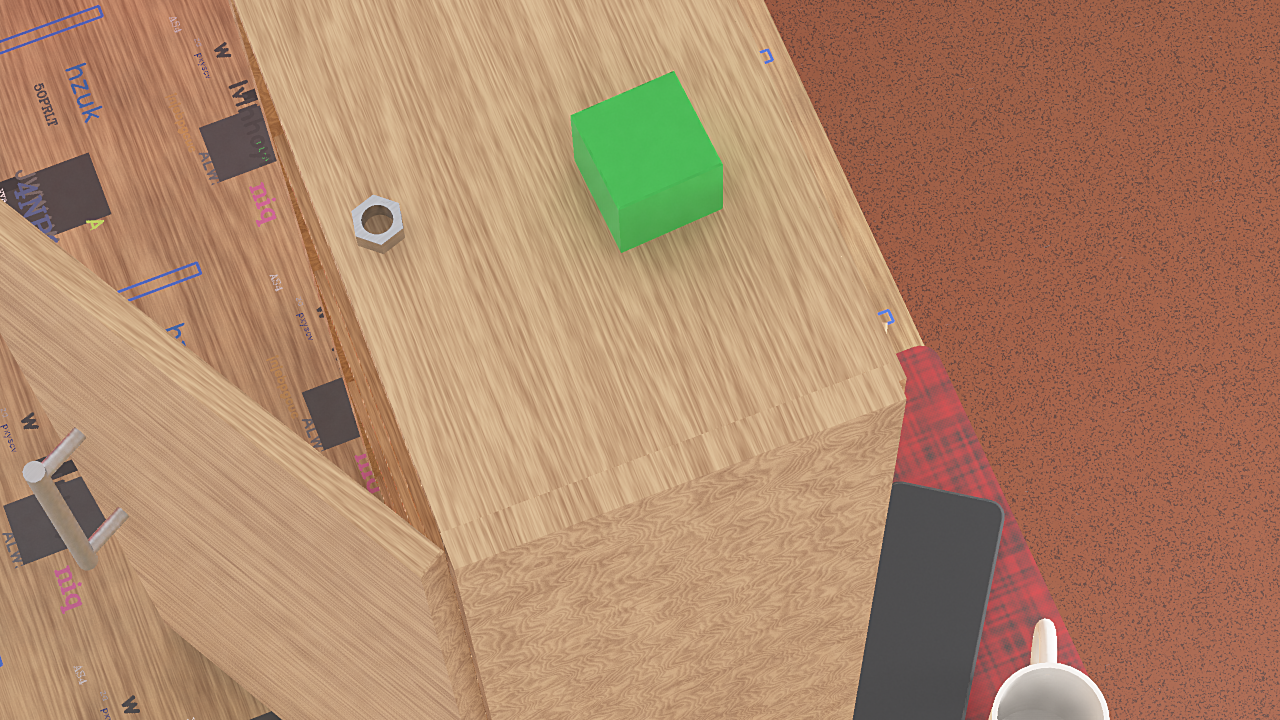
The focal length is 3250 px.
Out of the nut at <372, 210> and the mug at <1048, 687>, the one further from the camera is the mug.
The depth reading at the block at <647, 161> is 4.2 ft.
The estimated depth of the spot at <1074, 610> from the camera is 9.3 ft.
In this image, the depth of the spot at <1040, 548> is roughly 9.4 ft.
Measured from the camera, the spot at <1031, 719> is 6.3 ft away.
